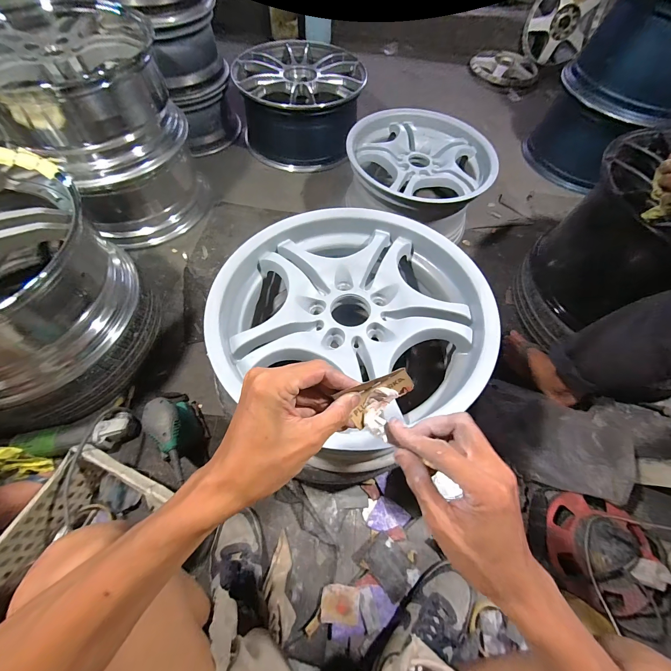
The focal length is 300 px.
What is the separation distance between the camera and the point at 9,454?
0.661 metres

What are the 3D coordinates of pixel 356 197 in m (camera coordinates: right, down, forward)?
(0.069, -0.460, 1.003)

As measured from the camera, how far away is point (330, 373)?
9.81 inches

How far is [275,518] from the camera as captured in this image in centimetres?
66.7

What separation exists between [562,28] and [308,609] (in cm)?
245.2

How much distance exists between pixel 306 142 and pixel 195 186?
512 millimetres

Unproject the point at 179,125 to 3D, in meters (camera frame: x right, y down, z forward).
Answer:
(-0.481, -0.648, 0.925)

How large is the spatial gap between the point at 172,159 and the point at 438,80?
4.520 ft

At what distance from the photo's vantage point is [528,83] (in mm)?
1480

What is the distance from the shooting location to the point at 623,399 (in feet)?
2.603

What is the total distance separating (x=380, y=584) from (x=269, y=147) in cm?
152.5

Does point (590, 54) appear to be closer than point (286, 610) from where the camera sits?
No

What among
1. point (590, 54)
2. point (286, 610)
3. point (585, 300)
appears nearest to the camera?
point (286, 610)

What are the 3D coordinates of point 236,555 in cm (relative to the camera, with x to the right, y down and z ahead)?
(-19.8, 43.8, 59.9)

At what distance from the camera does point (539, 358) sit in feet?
2.561

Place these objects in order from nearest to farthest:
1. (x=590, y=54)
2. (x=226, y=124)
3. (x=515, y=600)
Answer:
1. (x=515, y=600)
2. (x=590, y=54)
3. (x=226, y=124)

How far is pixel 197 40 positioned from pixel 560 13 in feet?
5.402

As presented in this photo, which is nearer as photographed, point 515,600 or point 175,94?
point 515,600

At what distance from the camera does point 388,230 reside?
619 millimetres

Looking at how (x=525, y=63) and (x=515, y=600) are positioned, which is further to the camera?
(x=525, y=63)

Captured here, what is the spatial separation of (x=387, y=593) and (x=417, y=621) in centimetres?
7.4

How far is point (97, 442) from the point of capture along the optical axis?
0.672 meters

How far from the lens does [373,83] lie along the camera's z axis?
1501 millimetres
